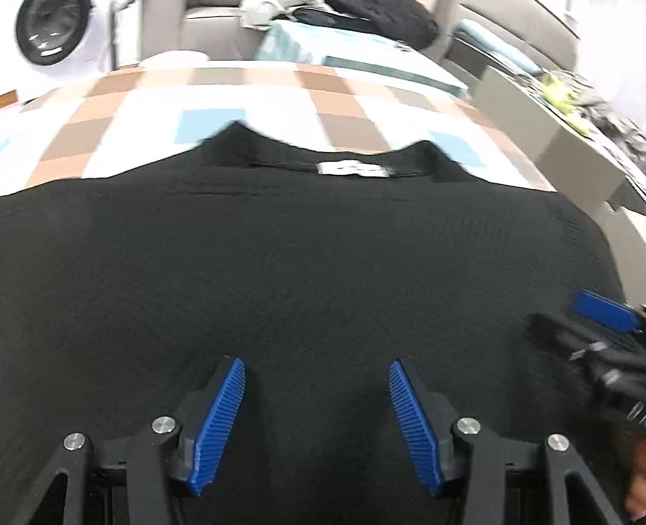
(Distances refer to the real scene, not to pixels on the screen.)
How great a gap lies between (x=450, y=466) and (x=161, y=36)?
5.515 feet

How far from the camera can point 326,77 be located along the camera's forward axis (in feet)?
1.297

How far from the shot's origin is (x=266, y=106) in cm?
30.6

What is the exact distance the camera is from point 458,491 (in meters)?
0.056

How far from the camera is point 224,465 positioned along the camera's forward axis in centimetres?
9.8

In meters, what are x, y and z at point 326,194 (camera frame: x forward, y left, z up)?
(0.203, -0.002, 0.043)

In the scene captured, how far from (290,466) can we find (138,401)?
6.7cm

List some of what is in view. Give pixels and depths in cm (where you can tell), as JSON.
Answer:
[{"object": "white label", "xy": [353, 168], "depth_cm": 25.5}, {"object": "washing machine", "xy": [51, 22]}, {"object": "checked tablecloth", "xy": [222, 94], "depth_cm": 31.1}, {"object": "grey counter", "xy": [560, 126], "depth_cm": 56.2}]

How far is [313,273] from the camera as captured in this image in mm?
162

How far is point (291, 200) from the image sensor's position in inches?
7.66

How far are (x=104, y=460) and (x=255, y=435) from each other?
6.3 centimetres

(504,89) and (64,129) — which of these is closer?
(64,129)

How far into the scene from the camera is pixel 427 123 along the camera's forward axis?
14.14 inches

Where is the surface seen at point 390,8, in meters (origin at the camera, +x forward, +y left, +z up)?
(1.316, -0.371, 1.387)

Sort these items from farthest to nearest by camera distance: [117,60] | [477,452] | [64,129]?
[117,60] > [64,129] > [477,452]

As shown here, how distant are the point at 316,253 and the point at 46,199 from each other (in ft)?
0.620

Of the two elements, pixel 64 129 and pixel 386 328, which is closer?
pixel 386 328

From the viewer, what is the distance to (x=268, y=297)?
15.0 cm
